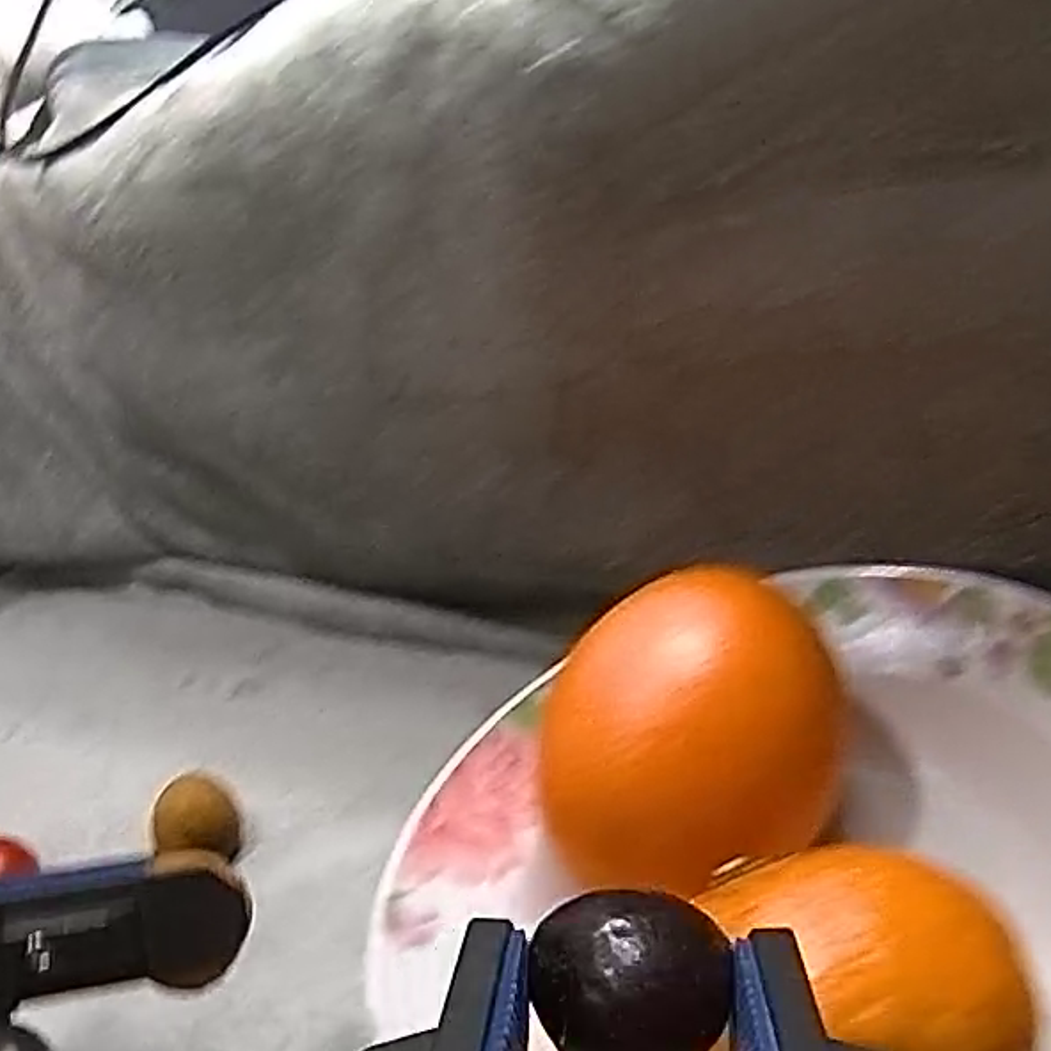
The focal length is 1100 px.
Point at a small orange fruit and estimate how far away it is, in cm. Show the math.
Pixel: (693, 725)
Opposite edges: (541, 790), (837, 670)
Size in pixels = √((837 − 541)² + (790 − 670)²) = 319 px
True size ≈ 6.4 cm
Distance = focal length × true size ÷ size in pixels = 1100 × 6.4 ÷ 319 = 22.1 cm
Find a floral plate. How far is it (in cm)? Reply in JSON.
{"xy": [1028, 750], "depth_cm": 23.2}
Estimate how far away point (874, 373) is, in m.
0.22
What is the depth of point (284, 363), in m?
0.30
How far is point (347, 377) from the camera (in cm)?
29.0
